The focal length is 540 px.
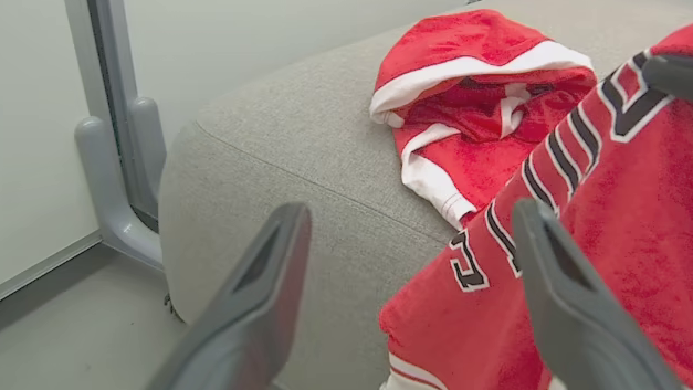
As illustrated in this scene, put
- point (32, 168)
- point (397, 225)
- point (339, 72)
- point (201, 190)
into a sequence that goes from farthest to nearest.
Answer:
point (32, 168) → point (339, 72) → point (201, 190) → point (397, 225)

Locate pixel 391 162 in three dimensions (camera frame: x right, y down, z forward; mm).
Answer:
(37, -25, 420)

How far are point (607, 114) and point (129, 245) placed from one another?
2.400ft

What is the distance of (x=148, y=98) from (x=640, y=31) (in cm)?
68.5

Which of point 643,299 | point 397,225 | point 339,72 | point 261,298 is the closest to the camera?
point 261,298

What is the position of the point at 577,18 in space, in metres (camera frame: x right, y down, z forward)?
(0.330, -0.254, 0.723)

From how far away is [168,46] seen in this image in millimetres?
779

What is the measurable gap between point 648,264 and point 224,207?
0.374 meters

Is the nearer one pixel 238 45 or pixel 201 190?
pixel 201 190

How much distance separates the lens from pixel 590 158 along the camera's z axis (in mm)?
179

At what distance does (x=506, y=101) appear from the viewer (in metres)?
0.415

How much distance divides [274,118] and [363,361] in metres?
0.223

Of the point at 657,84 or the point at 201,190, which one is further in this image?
the point at 201,190

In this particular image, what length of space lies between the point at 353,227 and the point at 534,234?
31.5cm

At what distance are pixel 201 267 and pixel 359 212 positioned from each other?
0.199 meters

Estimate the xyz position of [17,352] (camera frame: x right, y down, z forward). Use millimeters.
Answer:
(-401, 194, 722)

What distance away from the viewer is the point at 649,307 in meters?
0.156

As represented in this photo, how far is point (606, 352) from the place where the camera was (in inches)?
2.66

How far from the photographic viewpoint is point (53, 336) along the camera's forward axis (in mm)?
745

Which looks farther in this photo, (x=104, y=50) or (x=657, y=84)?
(x=104, y=50)

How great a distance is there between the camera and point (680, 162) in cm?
15.7

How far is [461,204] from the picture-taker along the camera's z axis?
1.168 ft

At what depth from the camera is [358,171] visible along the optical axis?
1.385 ft
